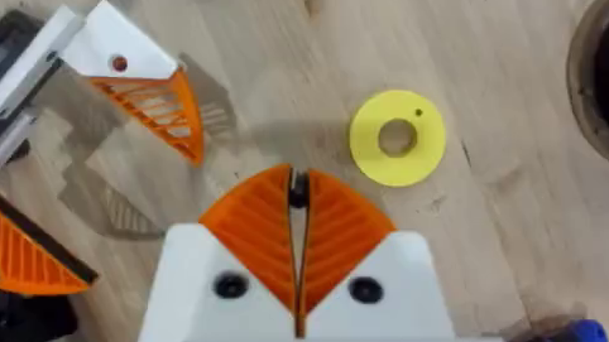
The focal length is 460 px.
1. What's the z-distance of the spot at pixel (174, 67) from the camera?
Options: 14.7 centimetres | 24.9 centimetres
24.9 centimetres
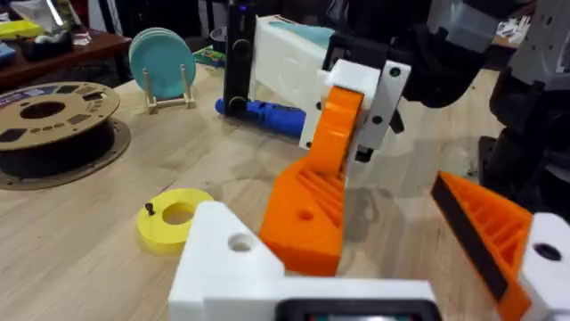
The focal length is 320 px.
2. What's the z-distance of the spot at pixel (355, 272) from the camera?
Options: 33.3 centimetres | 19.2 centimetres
33.3 centimetres
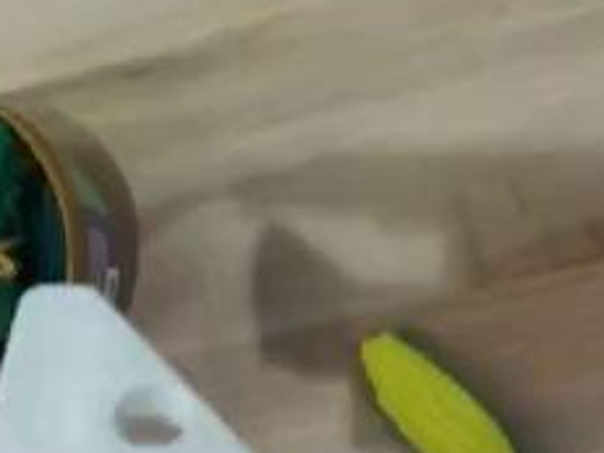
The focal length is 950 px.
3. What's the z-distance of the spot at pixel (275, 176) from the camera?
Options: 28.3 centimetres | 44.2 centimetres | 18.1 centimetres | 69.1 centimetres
44.2 centimetres
